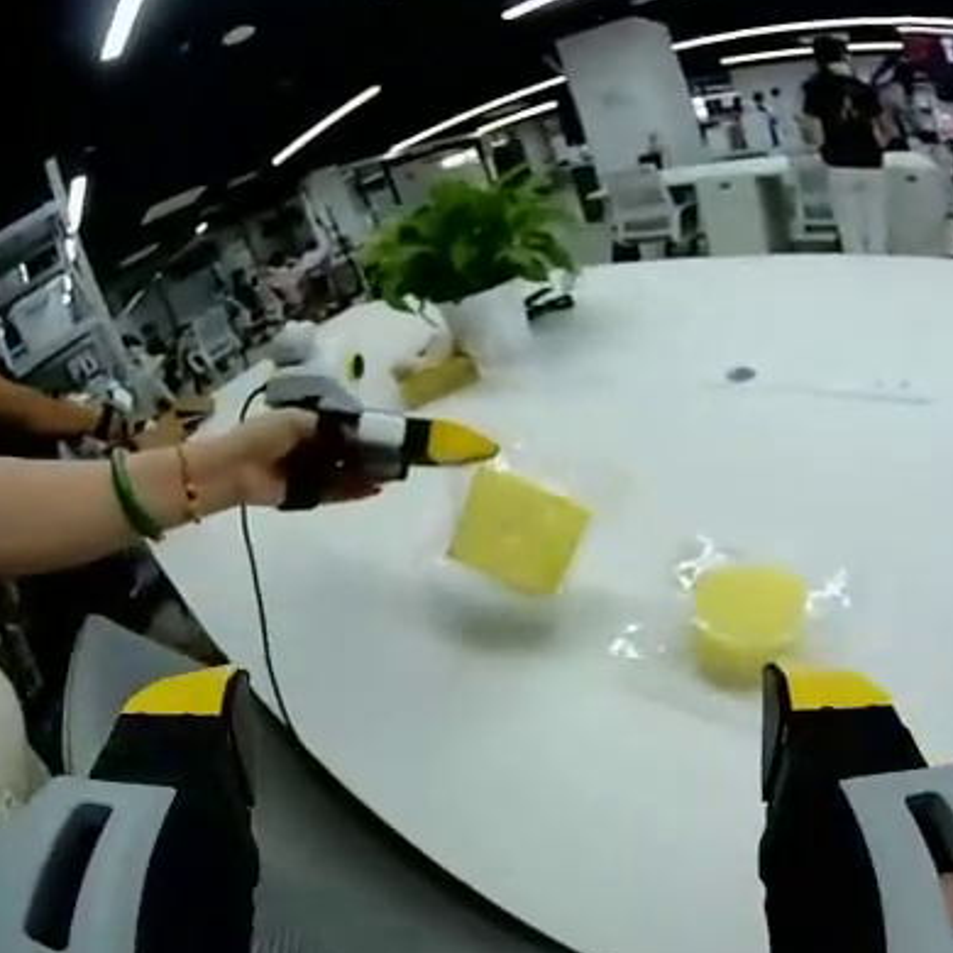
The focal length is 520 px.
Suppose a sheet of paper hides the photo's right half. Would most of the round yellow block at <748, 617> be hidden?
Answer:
Yes
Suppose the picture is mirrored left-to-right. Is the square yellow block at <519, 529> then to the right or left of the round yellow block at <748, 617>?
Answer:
Right
